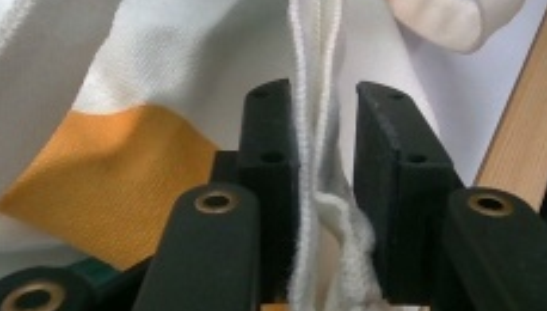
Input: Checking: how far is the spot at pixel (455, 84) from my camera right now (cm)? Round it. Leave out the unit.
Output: 23
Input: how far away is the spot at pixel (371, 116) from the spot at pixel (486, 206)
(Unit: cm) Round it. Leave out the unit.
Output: 3
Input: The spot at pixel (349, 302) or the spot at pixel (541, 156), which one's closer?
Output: spot at pixel (349, 302)
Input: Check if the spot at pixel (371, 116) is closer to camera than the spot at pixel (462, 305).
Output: No
